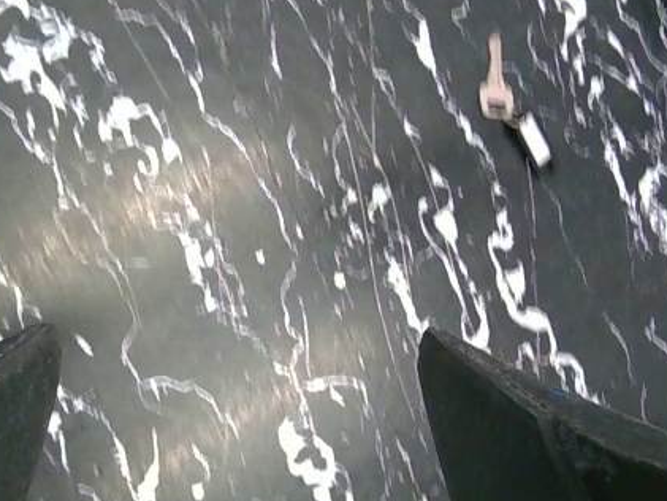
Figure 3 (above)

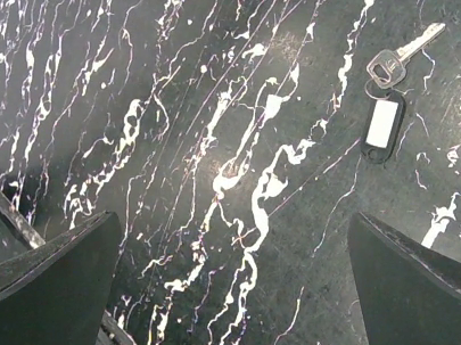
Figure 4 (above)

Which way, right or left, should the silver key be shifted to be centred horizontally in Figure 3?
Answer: Left.
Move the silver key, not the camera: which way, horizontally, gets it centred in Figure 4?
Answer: Left.
